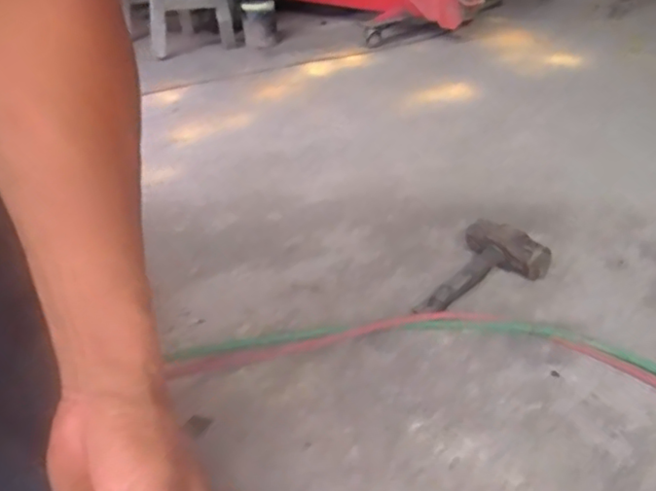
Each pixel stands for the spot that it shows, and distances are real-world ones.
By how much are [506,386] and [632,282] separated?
0.324 metres

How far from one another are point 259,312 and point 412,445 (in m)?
0.362

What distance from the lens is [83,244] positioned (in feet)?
1.103

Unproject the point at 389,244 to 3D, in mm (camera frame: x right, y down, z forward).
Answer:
(121, -5, 1132)

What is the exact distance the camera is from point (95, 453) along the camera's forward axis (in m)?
0.333

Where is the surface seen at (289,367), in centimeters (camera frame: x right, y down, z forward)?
(-4.9, 17.3, 92.3)

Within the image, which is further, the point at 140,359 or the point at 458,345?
the point at 458,345

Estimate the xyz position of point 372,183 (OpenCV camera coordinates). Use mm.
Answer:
(109, -148, 1397)

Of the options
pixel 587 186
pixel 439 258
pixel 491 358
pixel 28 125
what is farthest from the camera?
pixel 587 186

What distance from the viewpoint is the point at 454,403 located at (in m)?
0.810

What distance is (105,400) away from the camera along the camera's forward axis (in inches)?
13.35

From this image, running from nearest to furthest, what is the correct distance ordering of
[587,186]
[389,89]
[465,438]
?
[465,438] → [587,186] → [389,89]

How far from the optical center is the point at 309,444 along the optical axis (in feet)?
2.580

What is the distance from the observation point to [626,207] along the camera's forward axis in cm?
114.9

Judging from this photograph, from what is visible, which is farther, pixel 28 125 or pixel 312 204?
pixel 312 204

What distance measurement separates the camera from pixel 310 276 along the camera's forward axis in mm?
1125

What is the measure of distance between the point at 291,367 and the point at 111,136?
2.086 feet

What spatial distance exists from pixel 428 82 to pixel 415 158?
0.635 meters

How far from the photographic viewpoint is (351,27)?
8.642 feet

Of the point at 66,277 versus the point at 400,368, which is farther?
the point at 400,368

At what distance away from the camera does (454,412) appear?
2.609ft

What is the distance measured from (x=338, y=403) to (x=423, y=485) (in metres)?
0.178

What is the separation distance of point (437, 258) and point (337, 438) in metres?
0.389
